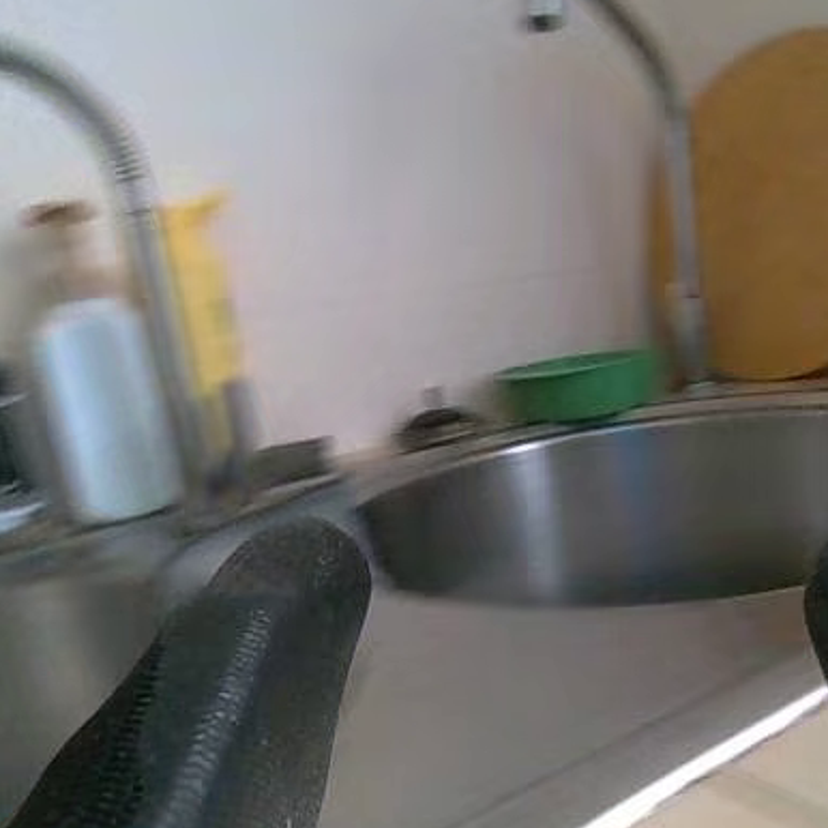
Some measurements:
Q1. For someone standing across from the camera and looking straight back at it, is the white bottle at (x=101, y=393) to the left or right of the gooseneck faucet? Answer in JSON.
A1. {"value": "right"}

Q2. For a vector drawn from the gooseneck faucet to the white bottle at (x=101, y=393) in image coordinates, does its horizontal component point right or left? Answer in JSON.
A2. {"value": "left"}

